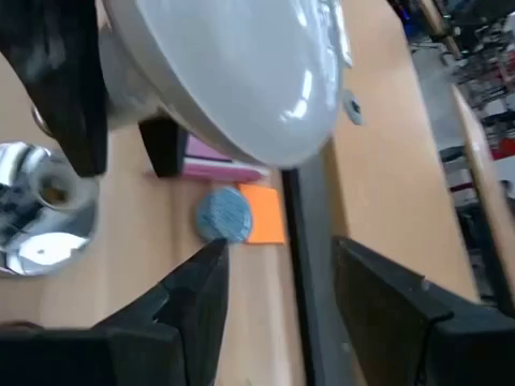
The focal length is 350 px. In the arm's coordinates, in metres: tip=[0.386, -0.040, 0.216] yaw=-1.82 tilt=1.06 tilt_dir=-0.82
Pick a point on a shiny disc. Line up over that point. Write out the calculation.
Shiny disc: at (13, 209)
Going straight down, the gripper lands at: (50, 317)
Gap right in the picture ≈ -0.046 m
Gap up in the picture ≈ 0.071 m
Picture right, in the arm's axes = (cos(yaw), sin(yaw)) = (cos(-1.82), sin(-1.82)) = (-0.247, -0.969)
Picture up, in the arm's axes = (-sin(yaw), cos(yaw)) = (0.969, -0.247)
Move = gap right × picture right + gap up × picture up = -0.046 × (-0.247, -0.969) + 0.071 × (0.969, -0.247) = (0.080, 0.027) m
New position = tip + move = (0.386, -0.040) + (0.080, 0.027) = (0.466, -0.013) m
Distance to move = √(0.080² + 0.027²) = 0.084 m
Lined up before moving (within 0.02 m)? 0.084 ≥ 0.02, so no
